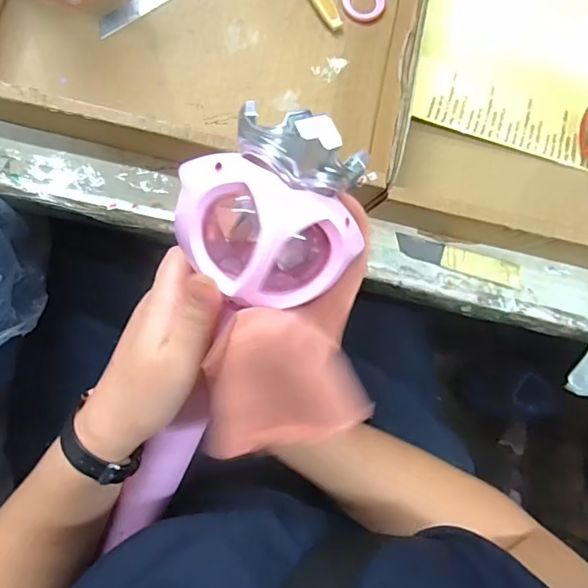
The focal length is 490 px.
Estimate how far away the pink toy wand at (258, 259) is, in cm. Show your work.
Opposite edges: (244, 104), (163, 511)
Real size ≈ 23.7 cm
Size in pixels = sqrt((244 - 163)^2 + (511 - 104)^2) = 415 px
Distance = focal length * real size / size in pixels = 490 * 23.7 / 415 = 28.0 cm
